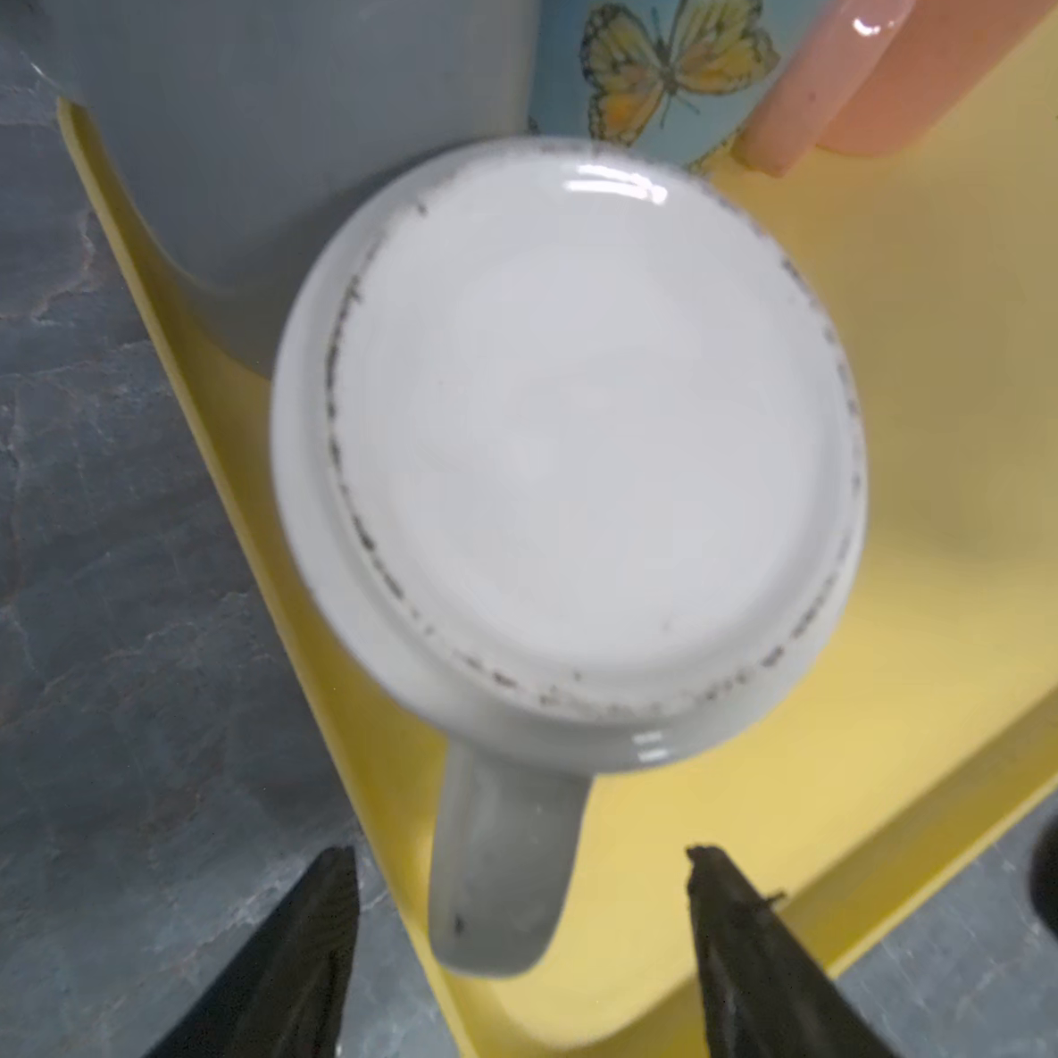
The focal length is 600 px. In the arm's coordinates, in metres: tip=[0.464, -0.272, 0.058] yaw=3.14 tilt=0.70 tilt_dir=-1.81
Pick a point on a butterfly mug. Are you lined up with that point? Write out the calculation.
Butterfly mug: pixel (657, 69)
Spot straight below the gripper: (518, 878)
Offset right in the image ≈ 0.027 m
Offset up in the image ≈ 0.138 m
Image right, in the arm's axes = (cos(yaw), sin(yaw)) = (cos(3.14), sin(3.14)) = (-1.000, 0.002)
Image up, in the arm's axes = (-sin(yaw), cos(yaw)) = (-0.002, -1.000)
Move = offset right × image right + offset up × image up = 0.027 × (-1.000, 0.002) + 0.138 × (-0.002, -1.000) = (-0.027, -0.138) m
Target = tip + move = (0.464, -0.272) + (-0.027, -0.138) = (0.437, -0.410) m
Length of the move = √((-0.027)² + (-0.138)²) = 0.141 m
Lined up (within 0.02 m)? 0.141 ≥ 0.02, so no
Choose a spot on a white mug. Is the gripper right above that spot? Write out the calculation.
White mug: pixel (572, 430)
Spot straight below the gripper: (518, 878)
Offset right in the image ≈ 0.000 m
Offset up in the image ≈ 0.057 m
Image right, in the arm's axes = (cos(yaw), sin(yaw)) = (cos(3.14), sin(3.14)) = (-1.000, 0.002)
Image up, in the arm's axes = (-sin(yaw), cos(yaw)) = (-0.002, -1.000)
Move = offset right × image right + offset up × image up = 0.000 × (-1.000, 0.002) + 0.057 × (-0.002, -1.000) = (0.000, -0.057) m
Target = tip + move = (0.464, -0.272) + (0.000, -0.057) = (0.464, -0.329) m
Length of the move = √(0.000² + (-0.057)²) = 0.057 m
Lined up (within 0.02 m)? 0.057 ≥ 0.02, so no
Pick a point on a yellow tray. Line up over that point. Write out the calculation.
Yellow tray: pixel (974, 359)
Spot straight below the gripper: (518, 878)
Offset right in the image ≈ 0.159 m
Offset up in the image ≈ 0.120 m
Image right, in the arm's axes = (cos(yaw), sin(yaw)) = (cos(3.14), sin(3.14)) = (-1.000, 0.002)
Image up, in the arm's axes = (-sin(yaw), cos(yaw)) = (-0.002, -1.000)
Move = offset right × image right + offset up × image up = 0.159 × (-1.000, 0.002) + 0.120 × (-0.002, -1.000) = (-0.159, -0.120) m
Target = tip + move = (0.464, -0.272) + (-0.159, -0.120) = (0.305, -0.392) m
Length of the move = √((-0.159)² + (-0.120)²) = 0.199 m
Already lined up (within 0.02 m)? 0.199 ≥ 0.02, so no
